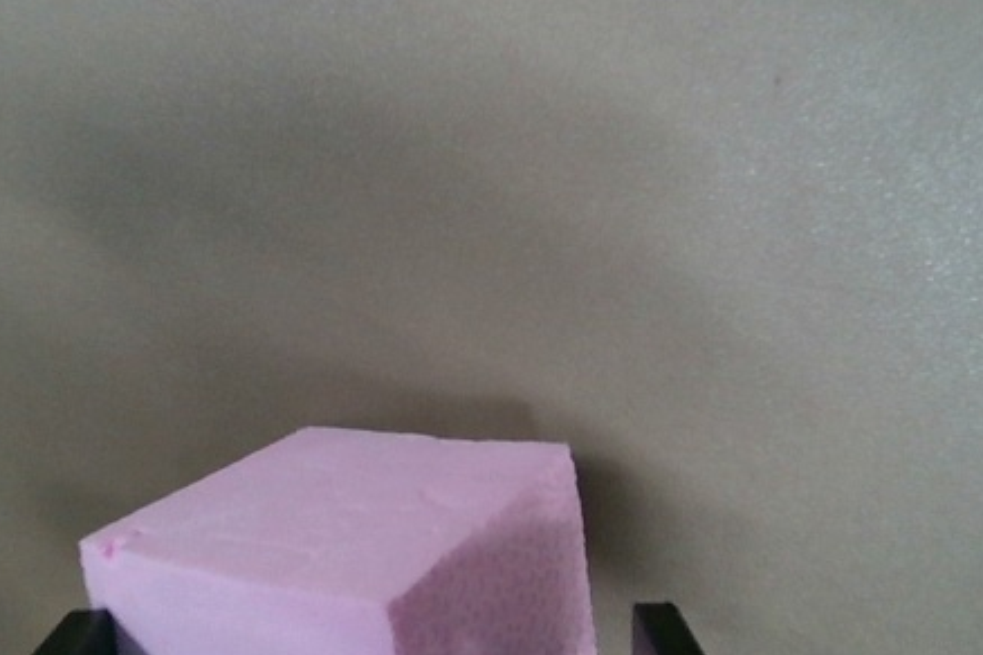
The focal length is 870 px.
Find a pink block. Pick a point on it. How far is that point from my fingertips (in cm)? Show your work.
Where the fingertips would meet: pixel (379, 620), depth ~ 16.4 cm
Pink block: pixel (353, 613), depth ~ 11.7 cm
Forward = object depth - fingertip depth = 11.7 - 16.4 = -4.7 cm
Right of the fingertips ~ 0.0 cm
Down from the fingertips ~ -1.8 cm
Distance = sqrt(forward**2 + right**2 + down**2) = sqrt((-4.7)**2 + 0.0**2 + (-1.8)**2) = 5.0 cm
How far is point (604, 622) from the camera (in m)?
0.184
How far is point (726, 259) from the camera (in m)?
0.167
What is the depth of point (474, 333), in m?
0.179
